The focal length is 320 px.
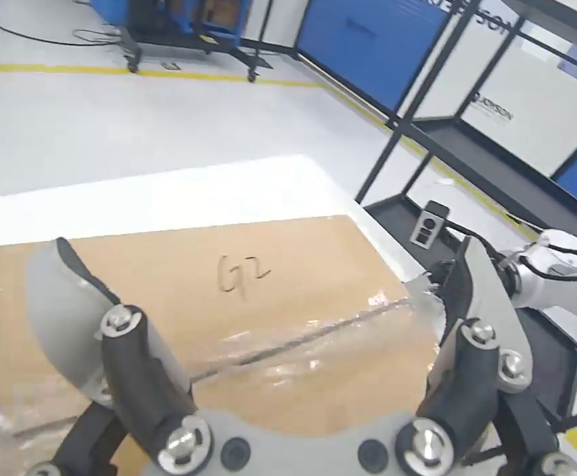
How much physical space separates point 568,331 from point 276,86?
281.4cm

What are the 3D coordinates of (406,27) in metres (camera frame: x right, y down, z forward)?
(1.068, -1.905, 2.741)

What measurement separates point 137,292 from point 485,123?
306.5cm

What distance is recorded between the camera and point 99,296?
0.081 m

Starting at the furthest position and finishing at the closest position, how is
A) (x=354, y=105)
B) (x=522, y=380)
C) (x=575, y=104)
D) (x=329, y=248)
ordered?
(x=354, y=105), (x=575, y=104), (x=329, y=248), (x=522, y=380)

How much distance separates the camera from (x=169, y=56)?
2473mm

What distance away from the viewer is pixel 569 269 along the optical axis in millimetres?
370

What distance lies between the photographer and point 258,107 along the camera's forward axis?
2.401 m

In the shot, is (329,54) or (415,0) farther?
(329,54)

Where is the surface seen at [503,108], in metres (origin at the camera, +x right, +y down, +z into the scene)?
(1.722, -1.036, 2.409)

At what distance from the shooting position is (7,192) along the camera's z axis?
3.806 ft

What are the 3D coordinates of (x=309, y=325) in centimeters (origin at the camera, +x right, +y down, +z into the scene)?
(1.6, 6.6, 24.6)

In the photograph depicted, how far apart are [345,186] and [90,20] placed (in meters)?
2.416

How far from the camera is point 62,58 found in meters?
1.915

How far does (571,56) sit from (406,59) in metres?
1.276

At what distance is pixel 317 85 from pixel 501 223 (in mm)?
2205

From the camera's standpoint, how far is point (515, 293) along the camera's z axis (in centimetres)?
39.0

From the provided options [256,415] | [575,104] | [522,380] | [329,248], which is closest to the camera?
[522,380]

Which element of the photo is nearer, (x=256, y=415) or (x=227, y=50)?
(x=256, y=415)

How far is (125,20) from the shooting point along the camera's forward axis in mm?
2138

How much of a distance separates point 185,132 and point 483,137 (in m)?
1.506

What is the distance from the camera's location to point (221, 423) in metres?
0.060
